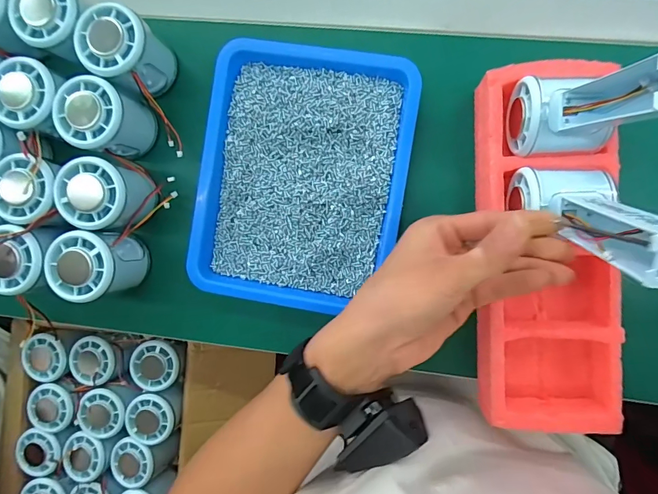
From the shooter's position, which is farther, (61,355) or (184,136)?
(61,355)

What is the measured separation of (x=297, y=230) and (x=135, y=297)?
6.69 inches

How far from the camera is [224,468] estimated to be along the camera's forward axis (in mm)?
283

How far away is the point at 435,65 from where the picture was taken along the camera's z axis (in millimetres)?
342

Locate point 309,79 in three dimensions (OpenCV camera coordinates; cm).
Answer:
(-1.6, -14.5, 32.6)

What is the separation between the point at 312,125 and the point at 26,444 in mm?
502

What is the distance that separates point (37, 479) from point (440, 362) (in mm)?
495

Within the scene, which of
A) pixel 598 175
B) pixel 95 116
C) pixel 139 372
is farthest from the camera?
pixel 139 372

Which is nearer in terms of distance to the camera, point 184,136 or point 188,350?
point 184,136

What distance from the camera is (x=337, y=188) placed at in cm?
32.4

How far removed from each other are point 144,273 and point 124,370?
16.8 cm

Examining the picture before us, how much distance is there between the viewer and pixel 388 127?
31.5 cm

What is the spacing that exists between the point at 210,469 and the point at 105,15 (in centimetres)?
35.5

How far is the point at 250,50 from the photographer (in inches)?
12.75

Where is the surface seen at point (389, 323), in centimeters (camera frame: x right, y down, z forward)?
(3.7, 4.6, 23.2)

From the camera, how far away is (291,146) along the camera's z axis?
33.3 cm

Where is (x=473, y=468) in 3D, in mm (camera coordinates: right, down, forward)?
(100, 153, 263)

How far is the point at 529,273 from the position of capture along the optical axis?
237 millimetres

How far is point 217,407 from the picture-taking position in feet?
1.507

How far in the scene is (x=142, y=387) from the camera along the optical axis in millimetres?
449

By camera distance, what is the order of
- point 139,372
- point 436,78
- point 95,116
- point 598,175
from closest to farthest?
point 598,175 → point 95,116 → point 436,78 → point 139,372

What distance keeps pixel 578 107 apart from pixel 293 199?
222 millimetres

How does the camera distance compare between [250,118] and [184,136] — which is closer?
[250,118]
